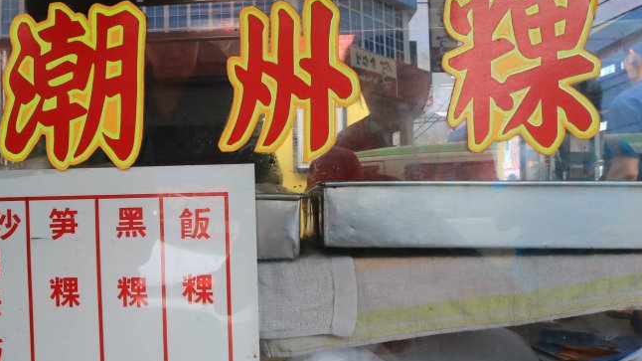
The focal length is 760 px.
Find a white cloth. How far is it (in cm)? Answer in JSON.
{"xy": [308, 297], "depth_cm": 78.0}
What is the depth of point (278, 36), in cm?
75.8
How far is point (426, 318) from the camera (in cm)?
78.4
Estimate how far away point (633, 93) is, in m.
0.751
